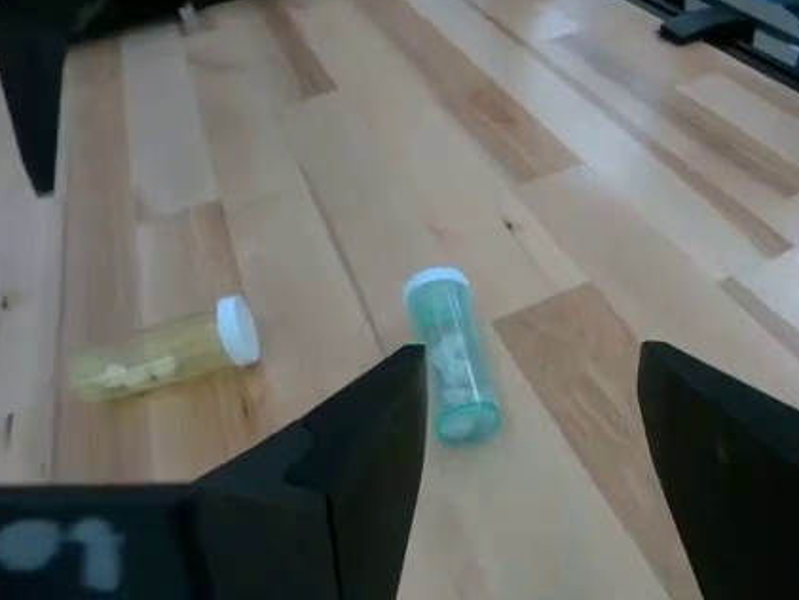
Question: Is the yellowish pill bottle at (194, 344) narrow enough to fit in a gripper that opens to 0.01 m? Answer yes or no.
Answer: no

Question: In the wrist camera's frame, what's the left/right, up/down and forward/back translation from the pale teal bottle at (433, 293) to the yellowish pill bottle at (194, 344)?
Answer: 0.091 m to the left, 0.020 m down, 0.003 m forward

